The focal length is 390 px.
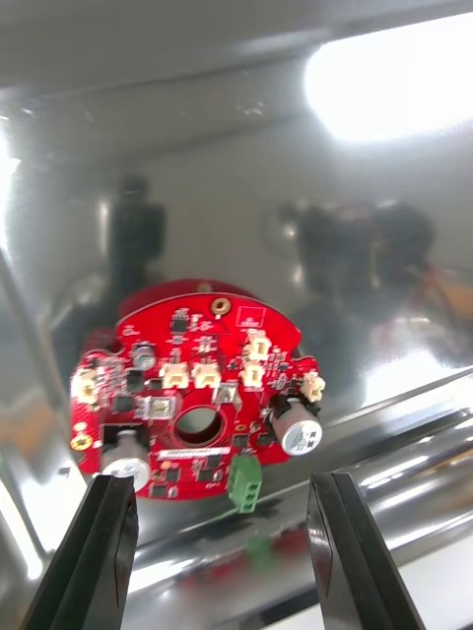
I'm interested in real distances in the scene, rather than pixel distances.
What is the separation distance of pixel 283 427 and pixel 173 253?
0.074 meters

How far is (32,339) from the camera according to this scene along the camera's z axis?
0.134 m

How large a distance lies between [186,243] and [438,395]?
0.446 feet

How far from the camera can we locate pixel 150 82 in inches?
4.93

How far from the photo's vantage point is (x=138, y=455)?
0.126 meters

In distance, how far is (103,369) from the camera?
12.6 cm

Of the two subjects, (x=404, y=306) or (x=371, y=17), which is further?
(x=404, y=306)

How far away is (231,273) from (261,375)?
0.129ft

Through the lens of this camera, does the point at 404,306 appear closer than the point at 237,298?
No

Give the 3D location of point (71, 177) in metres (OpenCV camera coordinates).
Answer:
(-0.051, -0.042, 0.126)

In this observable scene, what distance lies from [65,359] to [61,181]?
6.1 centimetres

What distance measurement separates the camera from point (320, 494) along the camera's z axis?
0.093m

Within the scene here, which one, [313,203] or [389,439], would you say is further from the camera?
[389,439]

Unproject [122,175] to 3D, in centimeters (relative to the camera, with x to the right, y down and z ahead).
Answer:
(-3.5, -4.4, 12.9)

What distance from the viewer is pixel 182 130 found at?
0.131 meters

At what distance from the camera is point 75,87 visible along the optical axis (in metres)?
0.121

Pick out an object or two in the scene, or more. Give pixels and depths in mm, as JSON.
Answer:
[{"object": "tray floor", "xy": [245, 177], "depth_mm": 139}, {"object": "board", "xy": [192, 395], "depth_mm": 139}]

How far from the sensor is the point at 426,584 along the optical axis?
0.158m
